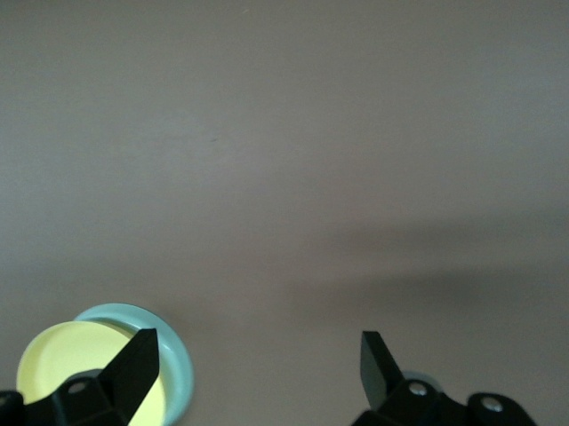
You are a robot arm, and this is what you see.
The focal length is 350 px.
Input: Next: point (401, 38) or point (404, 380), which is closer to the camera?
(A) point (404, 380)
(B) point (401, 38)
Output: (A)
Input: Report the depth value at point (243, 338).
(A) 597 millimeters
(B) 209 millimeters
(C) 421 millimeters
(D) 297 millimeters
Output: (C)
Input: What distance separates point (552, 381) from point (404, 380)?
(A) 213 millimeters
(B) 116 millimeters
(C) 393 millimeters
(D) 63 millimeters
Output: (C)
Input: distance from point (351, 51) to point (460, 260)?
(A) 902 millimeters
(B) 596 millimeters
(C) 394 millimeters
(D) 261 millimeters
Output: (D)
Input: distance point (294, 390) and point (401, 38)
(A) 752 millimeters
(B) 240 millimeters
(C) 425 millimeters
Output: (C)
